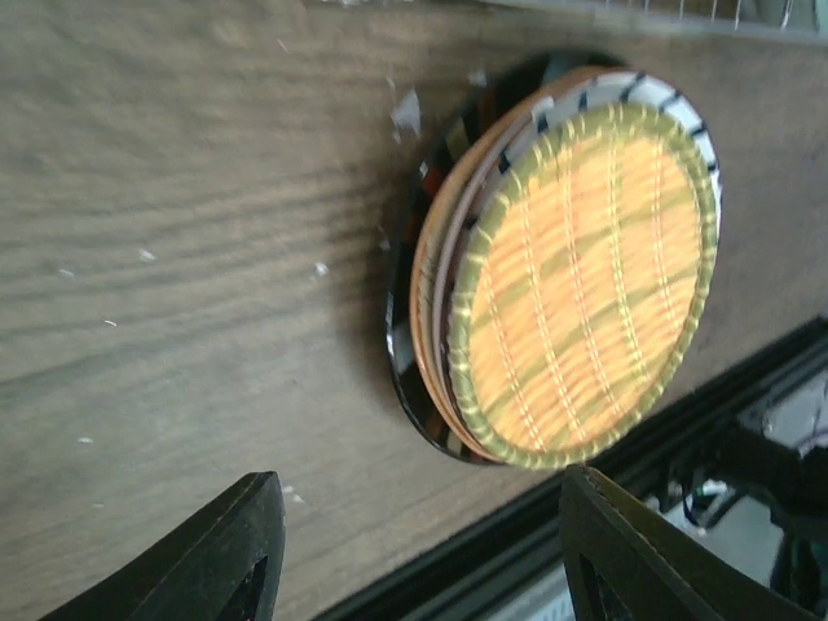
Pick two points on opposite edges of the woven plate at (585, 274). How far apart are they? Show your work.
Real size: about 17.2 cm
Edges: (517, 465), (646, 107)
Apparent size = sqrt((646 - 517)^2 + (465 - 107)^2) = 381 px
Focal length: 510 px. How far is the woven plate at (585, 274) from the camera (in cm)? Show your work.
Distance from the camera = focal length * real size / apparent size = 510 * 17.2 / 381 = 23.0 cm
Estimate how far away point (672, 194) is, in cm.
25.5
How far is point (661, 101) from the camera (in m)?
0.244
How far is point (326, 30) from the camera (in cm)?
19.3
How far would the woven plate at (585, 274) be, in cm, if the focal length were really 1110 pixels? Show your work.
Distance from the camera = focal length * real size / apparent size = 1110 * 17.2 / 381 = 50.1 cm
